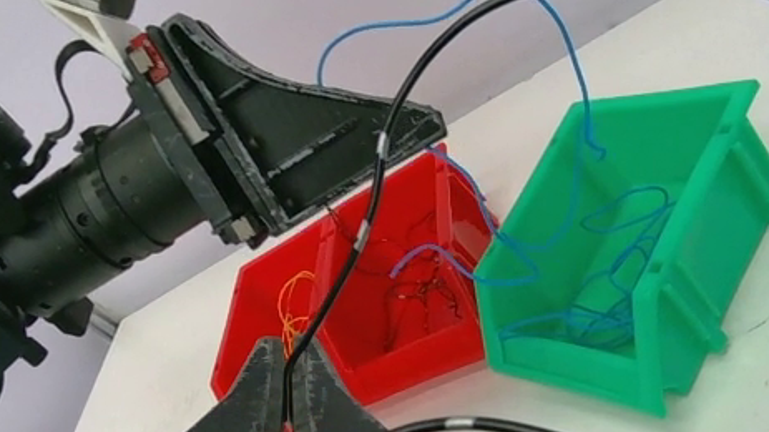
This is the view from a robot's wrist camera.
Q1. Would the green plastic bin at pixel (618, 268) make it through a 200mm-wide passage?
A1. yes

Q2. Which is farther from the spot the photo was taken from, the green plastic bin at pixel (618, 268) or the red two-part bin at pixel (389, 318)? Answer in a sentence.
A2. Between the green plastic bin at pixel (618, 268) and the red two-part bin at pixel (389, 318), the one lying at greater depth is the red two-part bin.

